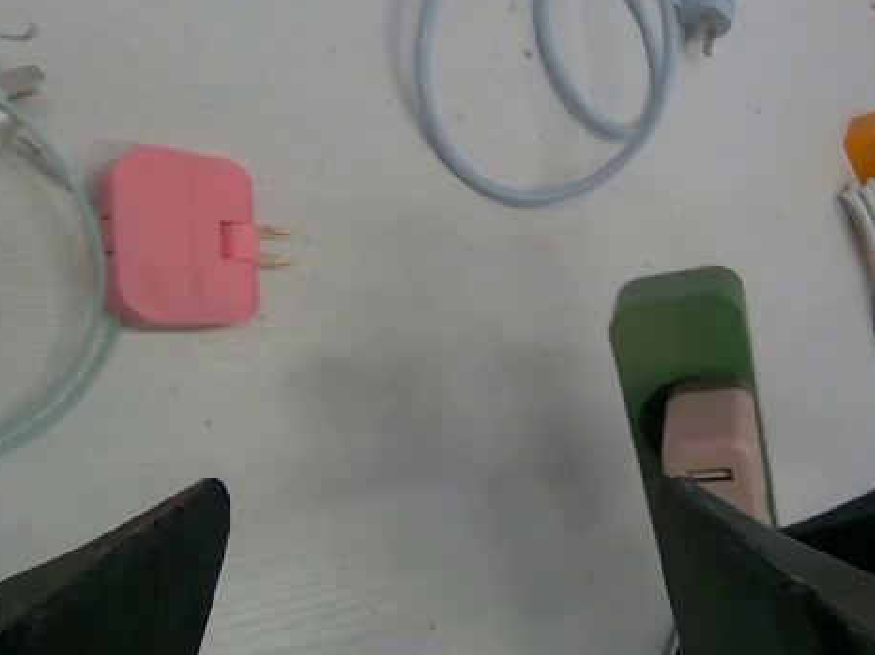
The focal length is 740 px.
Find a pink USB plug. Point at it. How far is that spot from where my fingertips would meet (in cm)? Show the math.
Where the fingertips would meet: pixel (443, 485), depth ≈ 14.8 cm
Pink USB plug: pixel (175, 209), depth ≈ 27.1 cm
Ahead = object depth - fingertip depth = 27.1 - 14.8 = 12.3 cm
Right of the fingertips ≈ -10.6 cm
Down from the fingertips ≈ -8.1 cm
Total distance = √(ahead² + right² + down²) = √(12.3² + (-10.6)² + (-8.1)²) = 18.1 cm
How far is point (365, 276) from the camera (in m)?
0.34
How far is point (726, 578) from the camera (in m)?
0.10
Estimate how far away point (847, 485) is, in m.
0.62
